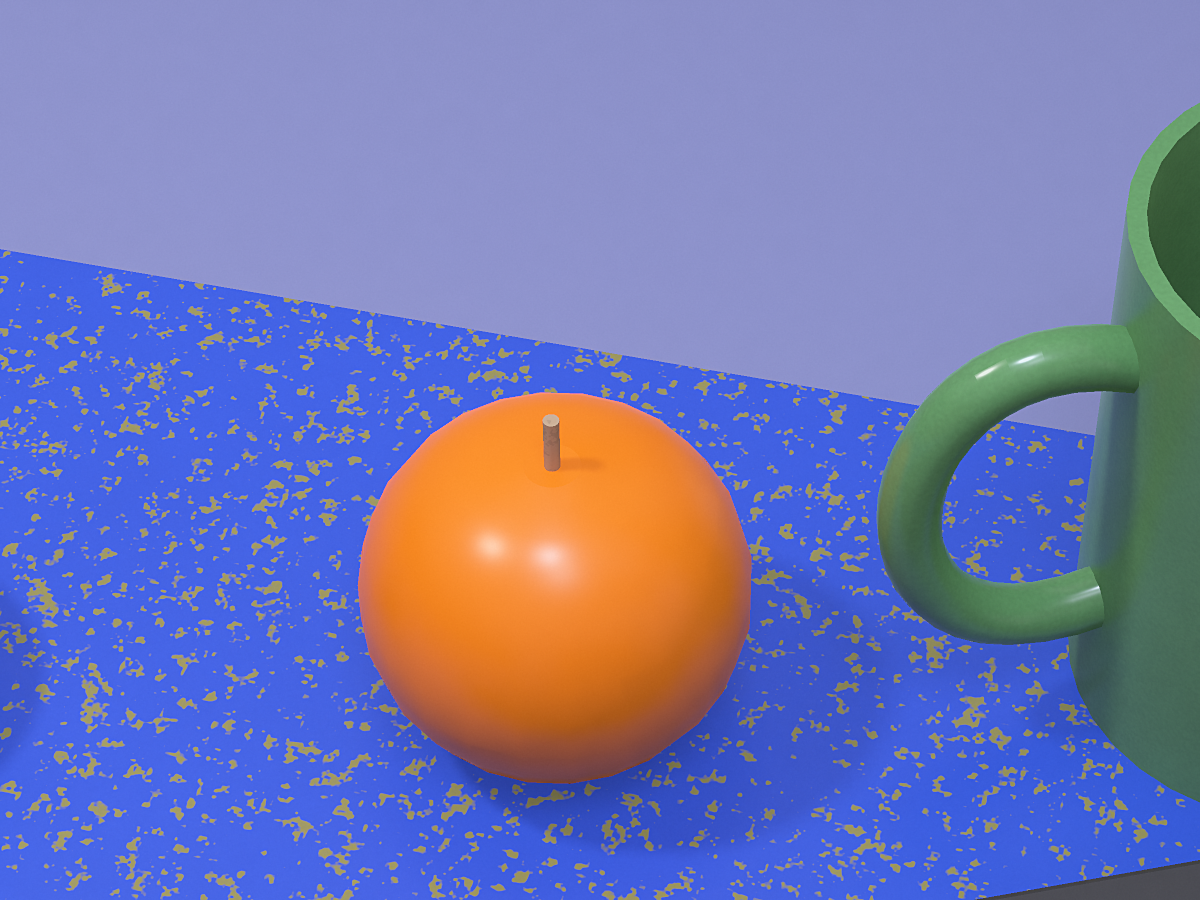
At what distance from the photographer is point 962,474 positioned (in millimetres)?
623

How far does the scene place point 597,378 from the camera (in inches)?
25.15

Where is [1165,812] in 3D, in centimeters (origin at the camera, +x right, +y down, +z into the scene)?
(9.0, 5.8, 57.4)

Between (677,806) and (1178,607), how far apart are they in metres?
0.087

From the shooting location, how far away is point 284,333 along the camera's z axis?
647 millimetres

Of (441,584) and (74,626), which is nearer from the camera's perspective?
(441,584)

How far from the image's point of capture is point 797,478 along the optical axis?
62.2 cm

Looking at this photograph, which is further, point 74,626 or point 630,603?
point 74,626

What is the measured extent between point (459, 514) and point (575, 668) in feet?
0.097

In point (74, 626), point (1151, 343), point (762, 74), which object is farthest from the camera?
point (762, 74)

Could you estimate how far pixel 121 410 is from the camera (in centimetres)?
63.5

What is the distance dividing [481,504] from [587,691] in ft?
0.106

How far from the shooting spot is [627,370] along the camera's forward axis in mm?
640

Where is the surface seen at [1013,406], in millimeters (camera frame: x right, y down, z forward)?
(60, -6, 526)

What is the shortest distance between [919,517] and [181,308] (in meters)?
0.170

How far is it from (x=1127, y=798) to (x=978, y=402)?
0.280 feet

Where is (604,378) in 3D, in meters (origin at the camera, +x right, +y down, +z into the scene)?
(0.001, -0.013, 0.639)

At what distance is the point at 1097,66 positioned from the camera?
693 millimetres

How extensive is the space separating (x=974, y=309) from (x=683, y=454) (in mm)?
109

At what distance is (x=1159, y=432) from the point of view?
0.528 m

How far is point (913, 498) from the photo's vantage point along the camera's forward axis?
1.762ft

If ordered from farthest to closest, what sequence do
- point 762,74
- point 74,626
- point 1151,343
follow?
point 762,74 > point 74,626 > point 1151,343

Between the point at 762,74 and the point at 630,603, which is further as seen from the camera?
the point at 762,74
